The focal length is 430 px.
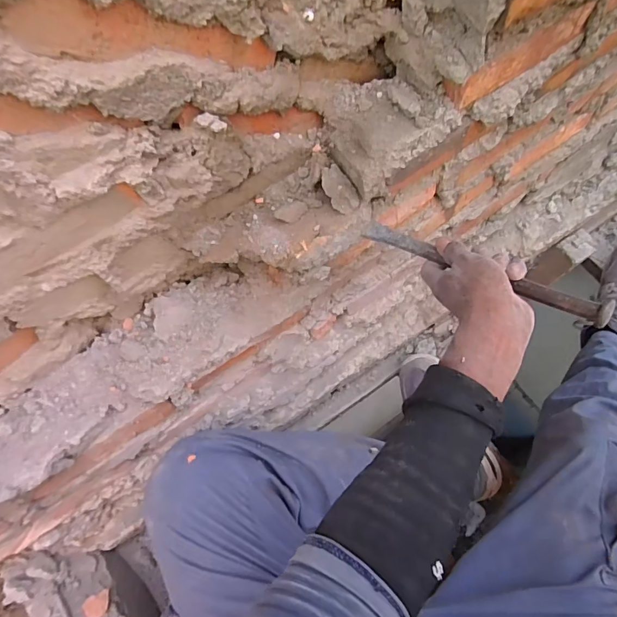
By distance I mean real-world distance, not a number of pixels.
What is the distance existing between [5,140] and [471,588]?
60.1 centimetres

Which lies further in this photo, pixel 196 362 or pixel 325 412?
pixel 325 412

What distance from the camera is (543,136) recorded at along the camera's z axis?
0.588 metres

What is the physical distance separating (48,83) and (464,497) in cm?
39.9

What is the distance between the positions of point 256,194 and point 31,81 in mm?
210

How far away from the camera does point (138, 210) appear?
0.424 metres

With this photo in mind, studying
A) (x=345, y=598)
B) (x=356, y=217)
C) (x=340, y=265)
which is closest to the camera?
(x=345, y=598)

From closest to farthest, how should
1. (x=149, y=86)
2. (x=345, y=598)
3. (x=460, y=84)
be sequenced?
(x=345, y=598) < (x=149, y=86) < (x=460, y=84)

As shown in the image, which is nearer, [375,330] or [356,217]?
[356,217]

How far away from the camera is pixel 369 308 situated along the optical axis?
65.2 cm

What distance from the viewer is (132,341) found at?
51.7 cm

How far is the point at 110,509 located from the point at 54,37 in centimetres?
58.2

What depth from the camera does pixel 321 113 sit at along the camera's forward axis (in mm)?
460

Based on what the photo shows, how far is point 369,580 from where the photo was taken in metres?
0.260

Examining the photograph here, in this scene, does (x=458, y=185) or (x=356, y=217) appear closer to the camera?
(x=356, y=217)

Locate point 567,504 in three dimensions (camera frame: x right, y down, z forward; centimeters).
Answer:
(30.7, 23.1, 44.5)

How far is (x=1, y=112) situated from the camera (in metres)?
0.330

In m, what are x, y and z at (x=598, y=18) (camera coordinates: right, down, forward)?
(0.312, -0.308, 0.434)

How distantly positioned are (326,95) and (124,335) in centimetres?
34.0

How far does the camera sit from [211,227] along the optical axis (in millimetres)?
488

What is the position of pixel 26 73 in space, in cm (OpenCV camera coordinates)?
(-16.8, -14.4, 31.4)

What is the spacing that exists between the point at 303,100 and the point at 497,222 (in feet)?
1.452

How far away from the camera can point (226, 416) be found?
2.017ft
